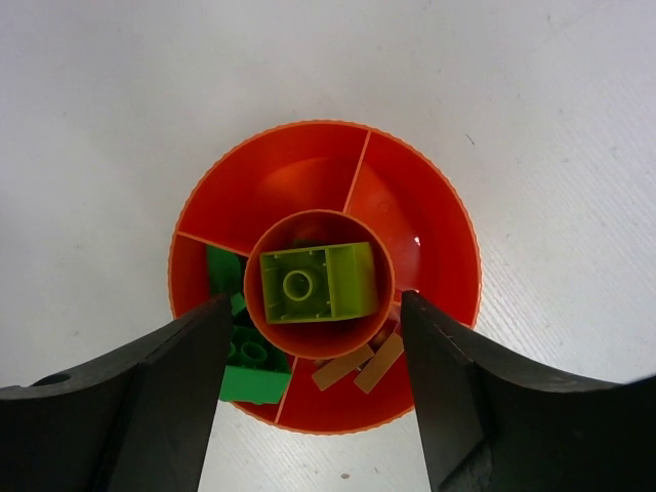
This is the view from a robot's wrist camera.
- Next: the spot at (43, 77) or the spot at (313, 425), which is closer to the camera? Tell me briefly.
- The spot at (313, 425), I think.
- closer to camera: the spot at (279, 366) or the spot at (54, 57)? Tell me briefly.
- The spot at (279, 366).
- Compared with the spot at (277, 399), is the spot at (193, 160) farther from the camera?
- Yes.
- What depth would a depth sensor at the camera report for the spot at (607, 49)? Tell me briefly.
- It's 0.274 m away.
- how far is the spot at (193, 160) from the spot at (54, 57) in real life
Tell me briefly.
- Looks like 0.126 m.
